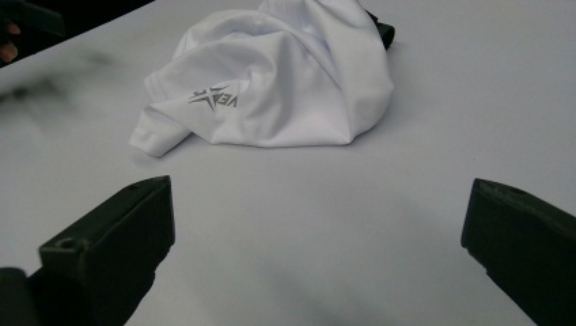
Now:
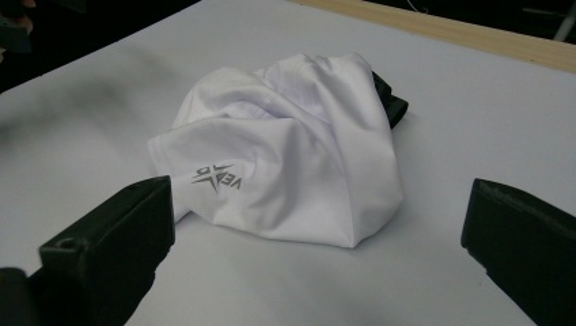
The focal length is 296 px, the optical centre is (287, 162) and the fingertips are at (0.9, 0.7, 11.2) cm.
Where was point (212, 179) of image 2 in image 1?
[209, 99]
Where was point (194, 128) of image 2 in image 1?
[190, 55]
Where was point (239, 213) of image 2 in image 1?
[237, 128]
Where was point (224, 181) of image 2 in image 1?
[221, 101]
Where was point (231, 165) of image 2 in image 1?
[227, 85]
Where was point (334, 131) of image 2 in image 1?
[326, 40]
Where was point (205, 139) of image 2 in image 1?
[201, 65]
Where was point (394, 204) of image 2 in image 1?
[386, 93]
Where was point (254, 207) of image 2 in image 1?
[251, 117]
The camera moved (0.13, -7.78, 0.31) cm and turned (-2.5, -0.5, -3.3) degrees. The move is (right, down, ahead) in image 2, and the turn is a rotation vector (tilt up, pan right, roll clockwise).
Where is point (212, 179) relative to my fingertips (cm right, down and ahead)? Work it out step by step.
Match in image 1: (209, 99)
Lens distortion: small
With the camera's turn undone = (209, 99) rotated by (2.5, 0.5, 3.3) degrees = (215, 81)
Disparity in y = 81 - 179 = -98 px
Pixels from centre = 81 - 162 = -81 px
Depth = (focal length × move down - pixels from centre × move ahead) / disparity = (296 × (-7.78) - (-81) × 0.31) / (-98) = (-2302.88 - (-25.11)) / (-98) = -2277.77 / (-98) = 23.2 cm
Right of the camera = (x - centre x) × depth / focal length = (212 - 287) × 23.2 / 296 = -5.9 cm
Down from the camera = (y - centre y) × depth / focal length = (179 - 162) × 23.2 / 296 = 1.3 cm
Offset = (right, down, depth) - fingertips = (-5.9, 1.3, 23.2) - (0.9, 0.7, 11.2) = (-6.8, 0.6, 12.0) cm
Is that point where the fingertips would close? no
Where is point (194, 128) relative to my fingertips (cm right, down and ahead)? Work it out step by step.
Match in image 1: (190, 55)
Lens distortion: small
With the camera's turn undone = (190, 55) rotated by (2.5, 0.5, 3.3) degrees = (198, 35)
Disparity in y = 35 - 128 = -93 px
Pixels from centre = 35 - 162 = -127 px
Depth = (focal length × move down - pixels from centre × move ahead) / disparity = (296 × (-7.78) - (-127) × 0.31) / (-93) = (-2302.88 - (-39.37)) / (-93) = -2263.51 / (-93) = 24.3 cm
Right of the camera = (x - centre x) × depth / focal length = (194 - 287) × 24.3 / 296 = -7.6 cm
Down from the camera = (y - centre y) × depth / focal length = (128 - 162) × 24.3 / 296 = -2.8 cm
Offset = (right, down, depth) - fingertips = (-7.6, -2.8, 24.3) - (0.9, 0.7, 11.2) = (-8.5, -3.5, 13.1) cm
Is that point where the fingertips would close? no
